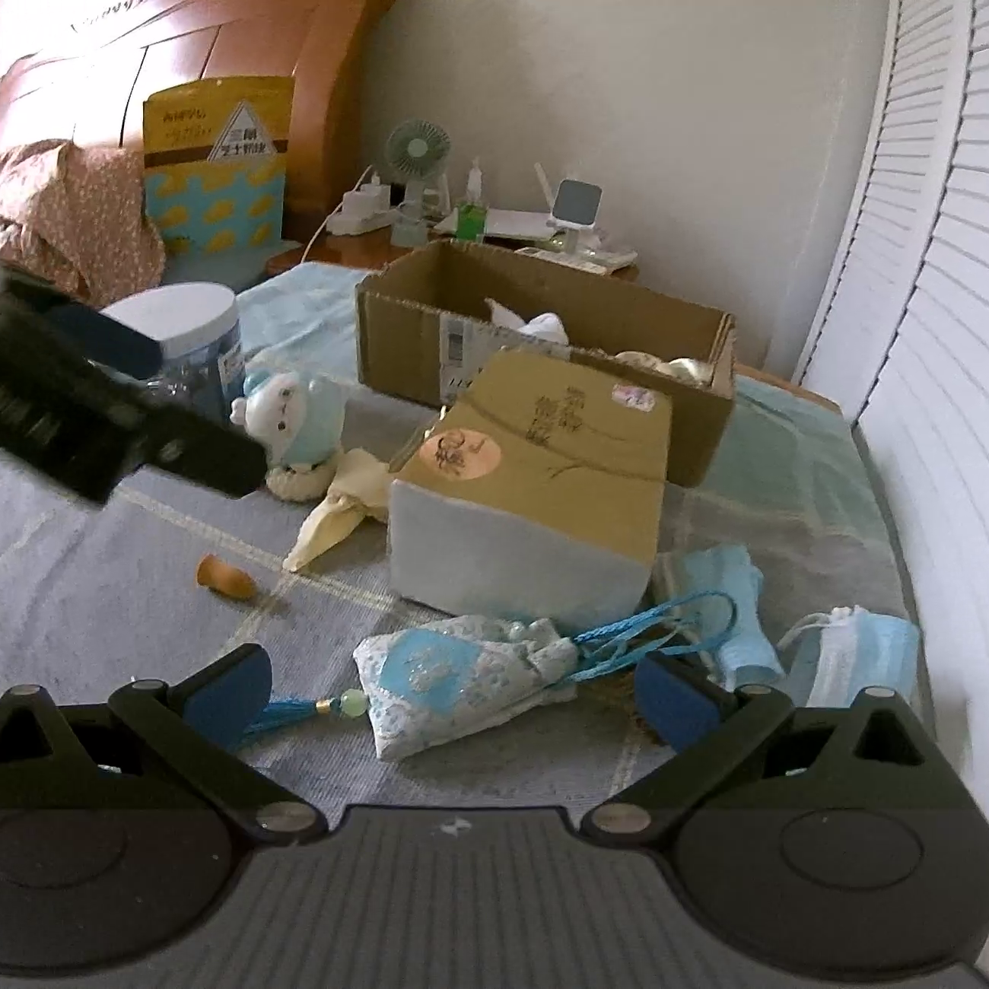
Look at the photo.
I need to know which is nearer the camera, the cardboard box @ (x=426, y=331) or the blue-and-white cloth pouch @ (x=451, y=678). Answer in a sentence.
I'd say the blue-and-white cloth pouch.

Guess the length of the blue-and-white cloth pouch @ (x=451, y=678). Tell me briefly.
Maybe 7.4 cm.

